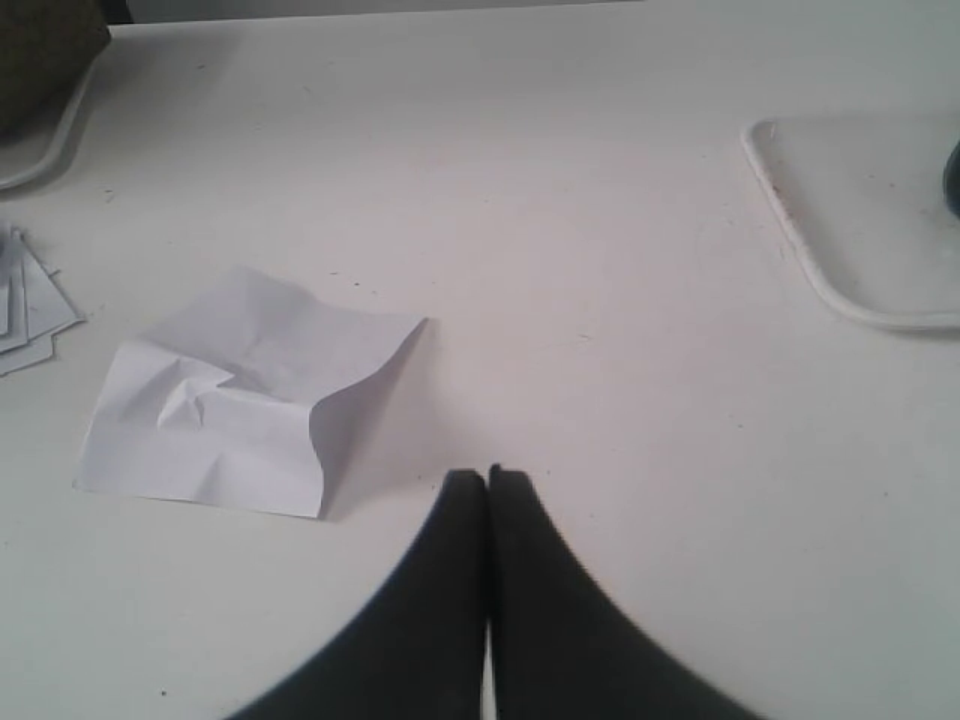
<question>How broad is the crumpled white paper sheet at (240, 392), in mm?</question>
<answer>Something like 110 mm.</answer>
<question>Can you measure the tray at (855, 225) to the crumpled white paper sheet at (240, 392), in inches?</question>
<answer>It comes to 12.5 in.</answer>
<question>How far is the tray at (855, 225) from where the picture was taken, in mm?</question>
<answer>That's 392 mm.</answer>
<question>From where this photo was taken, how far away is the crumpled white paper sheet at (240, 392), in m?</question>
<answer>The depth is 0.293 m.</answer>
